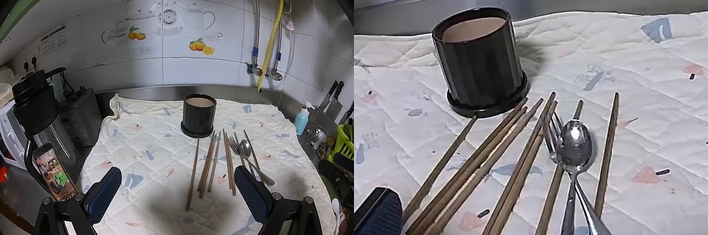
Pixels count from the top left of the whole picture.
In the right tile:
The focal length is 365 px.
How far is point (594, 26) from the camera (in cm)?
56.2
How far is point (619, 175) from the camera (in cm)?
35.3
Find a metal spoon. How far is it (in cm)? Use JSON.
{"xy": [577, 145], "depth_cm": 36.0}
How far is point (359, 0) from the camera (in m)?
0.581
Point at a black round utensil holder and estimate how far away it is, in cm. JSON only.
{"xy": [482, 62], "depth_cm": 42.7}
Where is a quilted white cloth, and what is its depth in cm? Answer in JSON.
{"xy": [701, 148], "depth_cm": 36.4}
